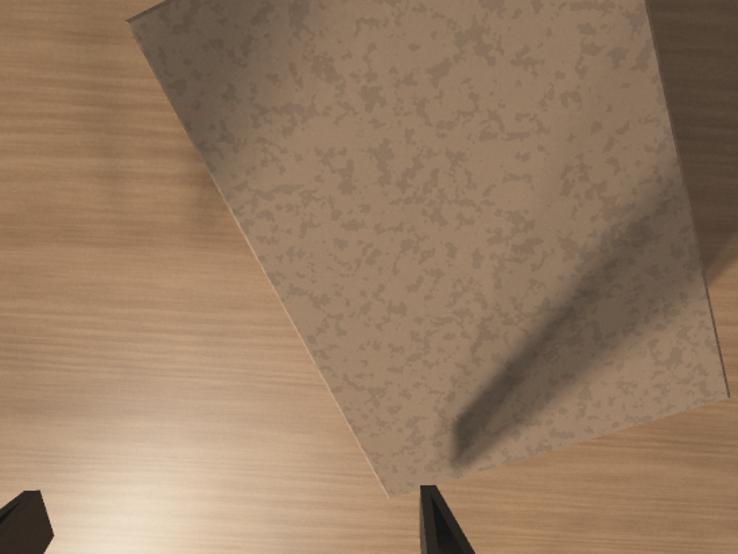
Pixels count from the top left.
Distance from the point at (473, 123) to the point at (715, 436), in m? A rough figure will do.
Best guess: 0.13 metres.

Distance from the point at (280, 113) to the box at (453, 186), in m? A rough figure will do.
Best guess: 0.03 metres.

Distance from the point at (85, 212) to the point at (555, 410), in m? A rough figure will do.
Best guess: 0.12 metres.

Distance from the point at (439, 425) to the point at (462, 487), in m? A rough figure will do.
Best guess: 0.06 metres.

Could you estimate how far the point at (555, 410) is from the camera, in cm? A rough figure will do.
Depth: 12 centimetres.

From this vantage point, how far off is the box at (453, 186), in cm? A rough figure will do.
10 centimetres from the camera.

